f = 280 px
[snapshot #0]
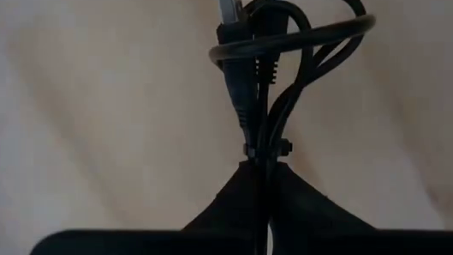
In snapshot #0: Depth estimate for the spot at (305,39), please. 8.2 cm
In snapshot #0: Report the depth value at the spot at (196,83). 16.5 cm
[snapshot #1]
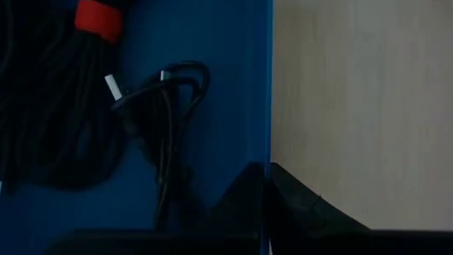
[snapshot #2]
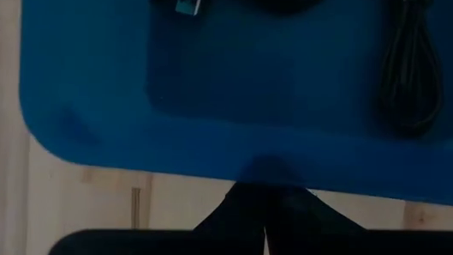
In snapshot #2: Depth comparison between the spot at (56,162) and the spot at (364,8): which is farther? the spot at (56,162)
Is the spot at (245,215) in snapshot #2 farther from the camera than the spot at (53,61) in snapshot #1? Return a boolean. false
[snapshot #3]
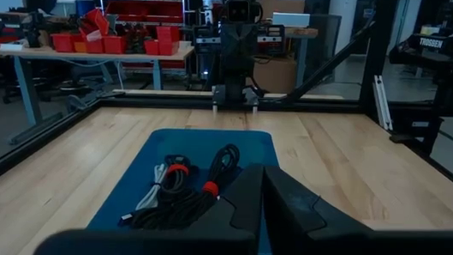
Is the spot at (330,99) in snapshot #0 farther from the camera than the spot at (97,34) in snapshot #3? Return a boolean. false
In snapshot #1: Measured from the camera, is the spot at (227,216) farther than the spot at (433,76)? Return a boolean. false
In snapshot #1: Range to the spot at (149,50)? 16.0 cm
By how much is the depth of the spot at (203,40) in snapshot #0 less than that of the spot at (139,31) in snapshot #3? 195.8 cm
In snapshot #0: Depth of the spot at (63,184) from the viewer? 21.4 cm
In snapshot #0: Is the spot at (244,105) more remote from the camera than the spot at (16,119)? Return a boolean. false
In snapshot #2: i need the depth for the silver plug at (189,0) 14.2 cm
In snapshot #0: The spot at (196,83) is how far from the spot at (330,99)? 7.6 cm
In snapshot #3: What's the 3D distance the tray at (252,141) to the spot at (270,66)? 204.7 cm
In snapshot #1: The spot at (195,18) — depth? 16.0 cm
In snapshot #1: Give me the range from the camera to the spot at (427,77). 15.1 cm
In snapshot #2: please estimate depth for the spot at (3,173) 16.2 cm
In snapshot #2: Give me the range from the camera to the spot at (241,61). 14.6 cm
